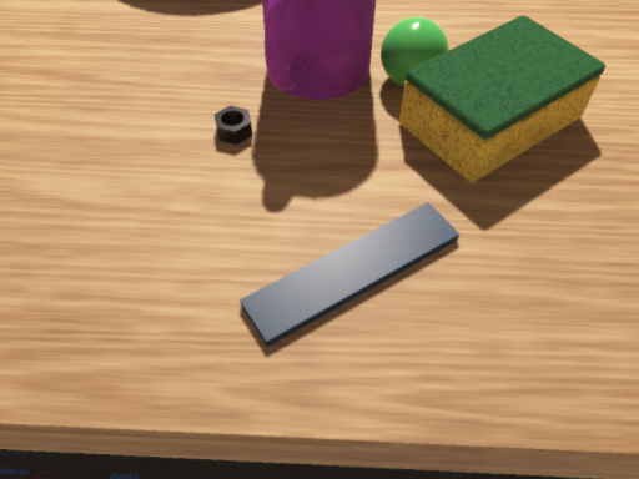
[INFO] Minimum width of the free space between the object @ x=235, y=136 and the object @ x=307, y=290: 0.09 m
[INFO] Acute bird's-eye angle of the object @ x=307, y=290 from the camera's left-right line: 33 deg
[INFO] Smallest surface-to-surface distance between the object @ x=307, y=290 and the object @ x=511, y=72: 0.03 m
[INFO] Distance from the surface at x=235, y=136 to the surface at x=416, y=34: 0.12 m
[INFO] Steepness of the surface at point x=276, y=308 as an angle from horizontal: 0 deg
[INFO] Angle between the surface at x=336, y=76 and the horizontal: 90 deg
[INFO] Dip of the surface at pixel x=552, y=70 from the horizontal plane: 0 deg
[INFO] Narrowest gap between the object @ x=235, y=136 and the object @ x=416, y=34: 0.08 m
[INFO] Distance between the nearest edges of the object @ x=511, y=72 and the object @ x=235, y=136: 0.08 m
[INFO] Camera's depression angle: 53 deg
